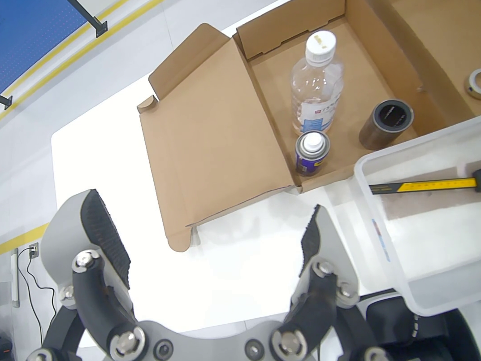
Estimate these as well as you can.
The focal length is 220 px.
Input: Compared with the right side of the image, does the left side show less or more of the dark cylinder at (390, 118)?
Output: less
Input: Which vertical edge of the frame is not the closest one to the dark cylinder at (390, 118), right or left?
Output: left
